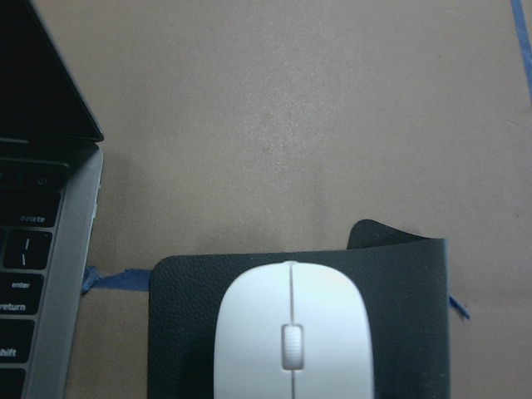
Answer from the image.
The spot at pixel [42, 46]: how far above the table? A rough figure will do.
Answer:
3 inches
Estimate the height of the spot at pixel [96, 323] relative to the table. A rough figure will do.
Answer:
0 inches
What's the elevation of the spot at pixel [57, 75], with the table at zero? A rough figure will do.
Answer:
3 inches
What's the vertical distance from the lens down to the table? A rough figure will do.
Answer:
8 inches
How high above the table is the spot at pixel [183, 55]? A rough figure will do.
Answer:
0 inches
